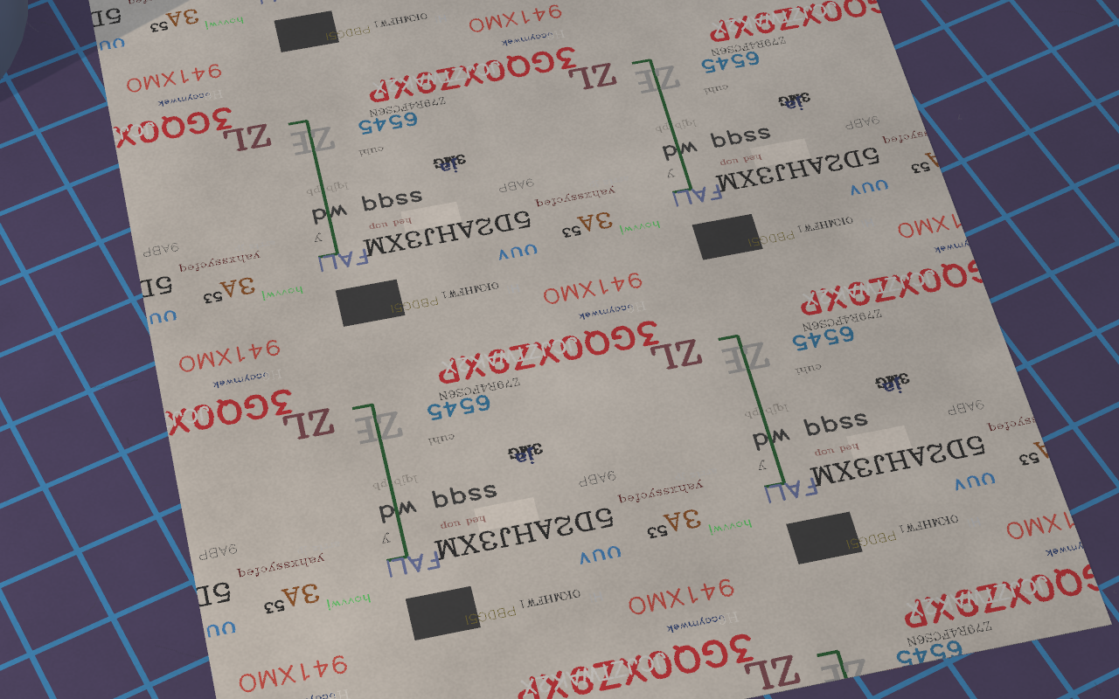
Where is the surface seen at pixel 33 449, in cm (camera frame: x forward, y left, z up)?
(77.3, 13.0, -2.5)

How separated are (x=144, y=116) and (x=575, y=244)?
123 mm

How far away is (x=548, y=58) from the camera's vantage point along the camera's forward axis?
0.844 metres

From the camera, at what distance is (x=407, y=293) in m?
0.799

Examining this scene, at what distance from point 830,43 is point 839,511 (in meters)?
0.150

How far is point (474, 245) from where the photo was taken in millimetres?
808

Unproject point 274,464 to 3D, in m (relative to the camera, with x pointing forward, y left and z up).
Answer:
(0.769, 0.070, -0.028)

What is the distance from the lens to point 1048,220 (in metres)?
0.811

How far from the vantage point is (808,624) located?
0.742 metres

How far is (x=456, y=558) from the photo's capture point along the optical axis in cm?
75.3

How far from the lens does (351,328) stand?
2.602 ft

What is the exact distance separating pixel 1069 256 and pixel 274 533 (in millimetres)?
216

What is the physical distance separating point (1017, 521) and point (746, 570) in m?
0.067

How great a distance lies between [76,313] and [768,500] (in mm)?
183

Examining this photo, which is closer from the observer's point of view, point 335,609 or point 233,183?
point 335,609

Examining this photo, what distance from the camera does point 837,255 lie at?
80.5 centimetres

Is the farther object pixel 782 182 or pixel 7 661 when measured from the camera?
pixel 782 182

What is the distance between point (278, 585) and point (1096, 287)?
22.2cm

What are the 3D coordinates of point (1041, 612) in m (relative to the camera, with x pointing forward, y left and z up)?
(0.743, -0.114, -0.063)

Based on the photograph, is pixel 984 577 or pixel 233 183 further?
pixel 233 183

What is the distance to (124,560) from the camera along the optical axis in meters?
0.754
